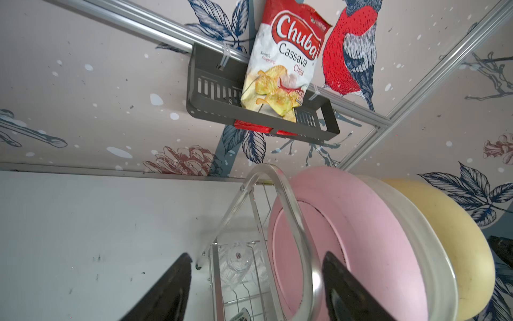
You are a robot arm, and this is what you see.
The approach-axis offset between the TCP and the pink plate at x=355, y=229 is 1.9 inches.
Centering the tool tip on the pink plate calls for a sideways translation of 3.4 inches to the right.
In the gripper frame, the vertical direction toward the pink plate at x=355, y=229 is down.
